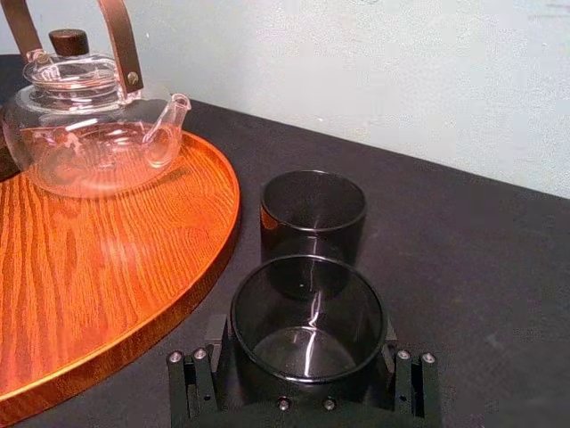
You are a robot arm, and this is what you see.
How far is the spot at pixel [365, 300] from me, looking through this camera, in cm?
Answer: Around 17.6 cm.
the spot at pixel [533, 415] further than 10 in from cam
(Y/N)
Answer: N.
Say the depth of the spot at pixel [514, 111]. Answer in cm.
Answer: Around 33.1 cm.
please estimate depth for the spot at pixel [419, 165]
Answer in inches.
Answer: Around 14.8 in.
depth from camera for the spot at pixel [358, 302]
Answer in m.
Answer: Around 0.179 m.
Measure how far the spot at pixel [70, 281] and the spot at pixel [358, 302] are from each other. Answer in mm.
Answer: Around 189 mm.
